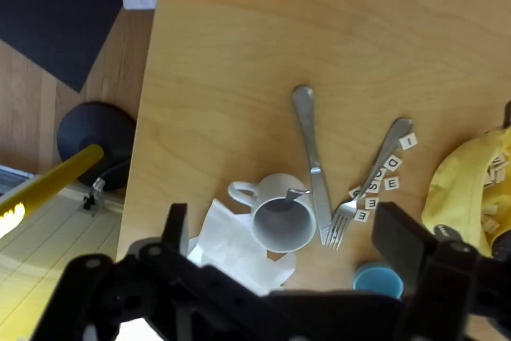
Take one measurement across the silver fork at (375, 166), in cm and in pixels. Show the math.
True span ≈ 21.7 cm
Edges: (328, 244), (405, 118)
Span in the image = sqrt((405 - 328)^2 + (244 - 118)^2) = 148 px
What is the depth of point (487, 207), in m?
0.482
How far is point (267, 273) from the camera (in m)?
0.545
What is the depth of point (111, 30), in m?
1.185
